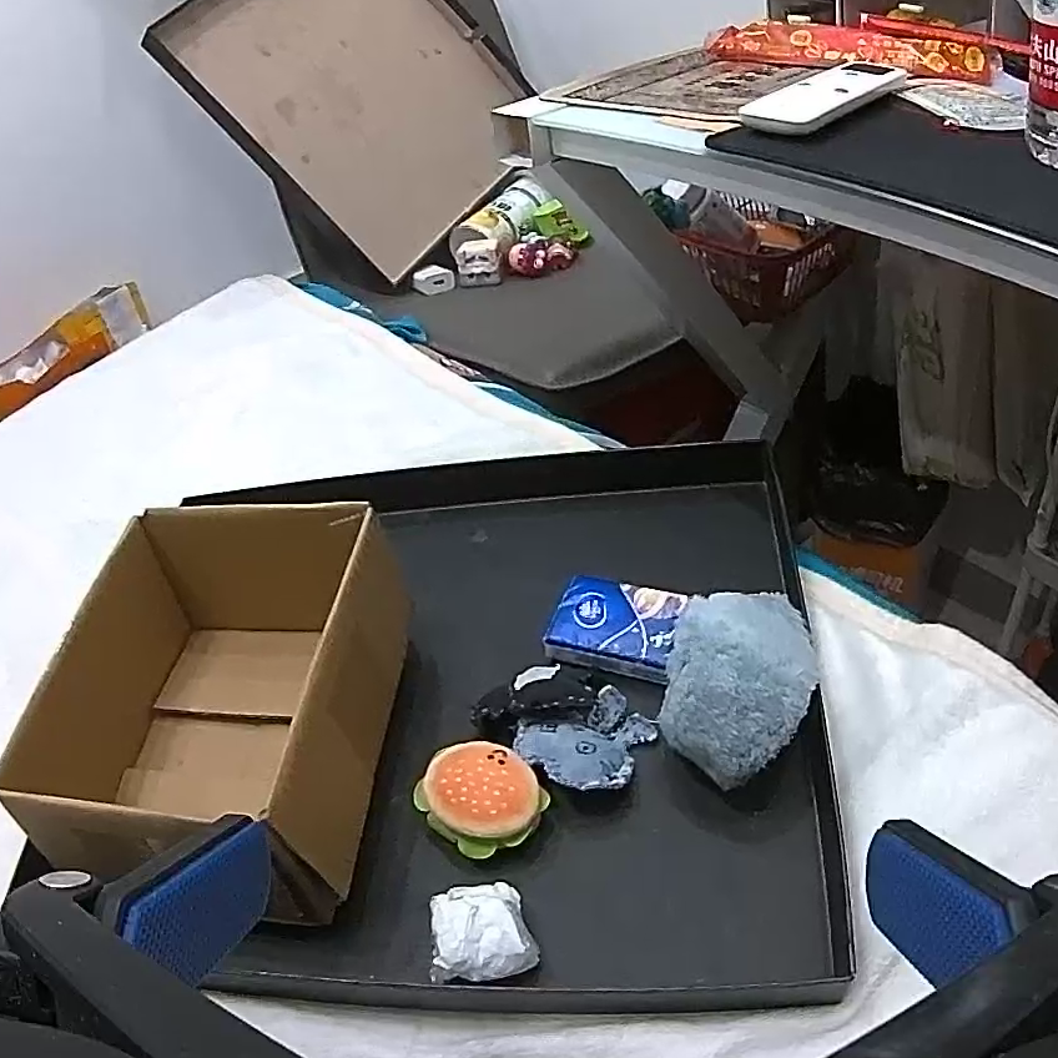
Q: In a right-to-left scan of the image, is the fluffy grey-blue plush at [744, 663] met after or before the midpoint?
A: before
Q: Suppose I mirror this picture across its horizontal axis. Would the fluffy grey-blue plush at [744, 663] then appear on the left or right?
A: right
